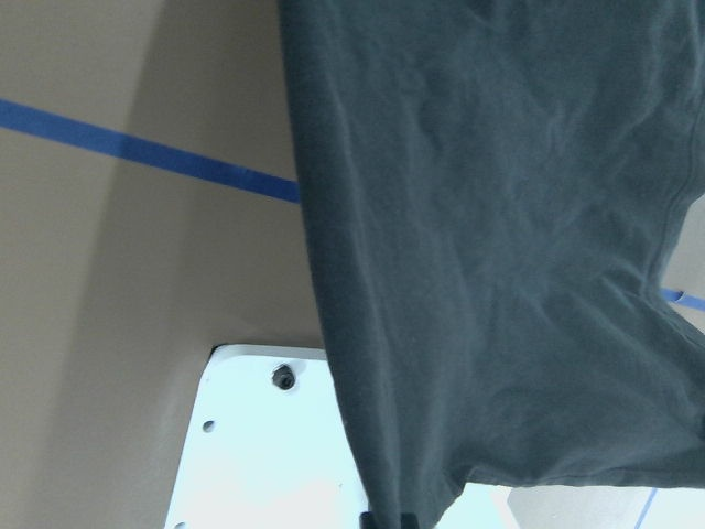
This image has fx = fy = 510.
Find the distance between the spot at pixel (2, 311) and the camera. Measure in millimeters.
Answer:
205 mm
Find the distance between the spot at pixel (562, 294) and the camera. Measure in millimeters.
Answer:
329 mm
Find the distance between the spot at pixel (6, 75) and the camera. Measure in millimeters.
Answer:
182 mm
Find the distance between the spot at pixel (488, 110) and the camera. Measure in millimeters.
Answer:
271 mm
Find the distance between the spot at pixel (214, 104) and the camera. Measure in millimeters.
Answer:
218 mm
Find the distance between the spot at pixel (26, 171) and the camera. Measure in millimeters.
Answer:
194 mm
